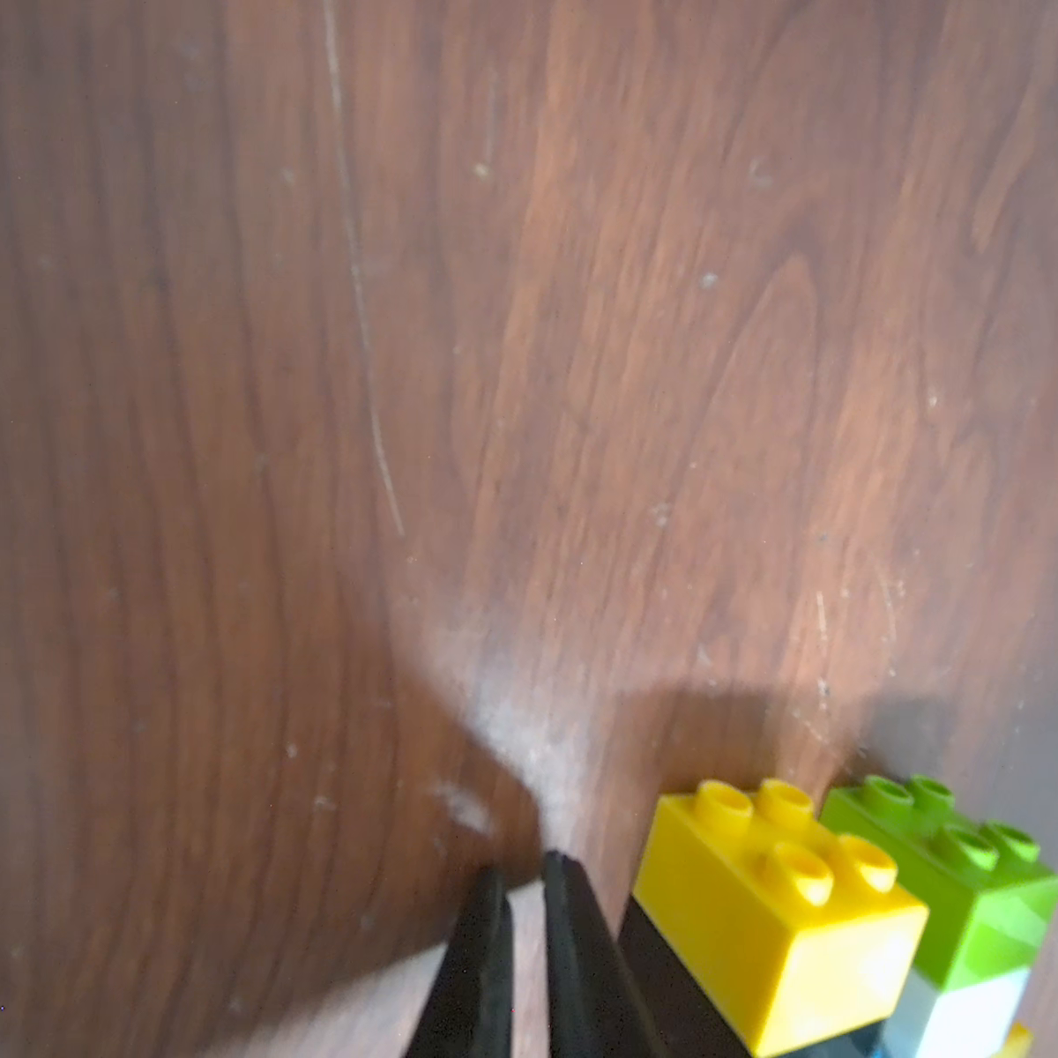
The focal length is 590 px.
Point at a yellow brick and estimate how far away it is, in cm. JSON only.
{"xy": [778, 909], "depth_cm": 8.6}
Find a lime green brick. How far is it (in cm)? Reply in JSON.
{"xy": [984, 883], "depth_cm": 10.3}
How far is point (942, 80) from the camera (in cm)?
9.7
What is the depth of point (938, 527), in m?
0.123
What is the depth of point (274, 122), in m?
0.061
